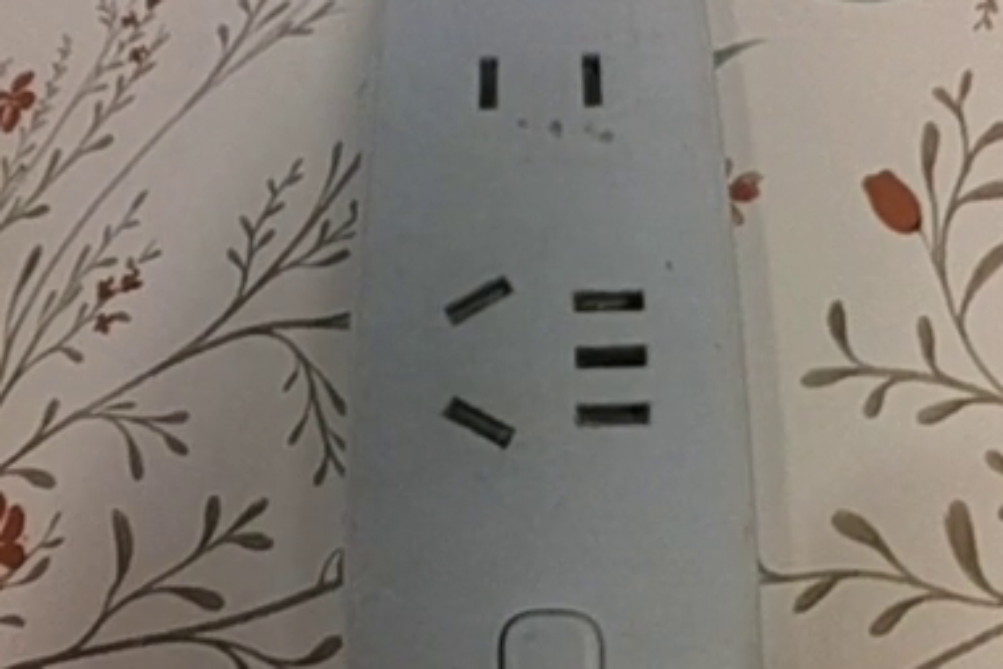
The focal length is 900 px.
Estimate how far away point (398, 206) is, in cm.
10.4
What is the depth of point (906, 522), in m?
0.11
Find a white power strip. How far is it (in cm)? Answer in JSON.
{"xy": [554, 657], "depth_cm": 8.5}
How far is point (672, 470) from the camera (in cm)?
9.2
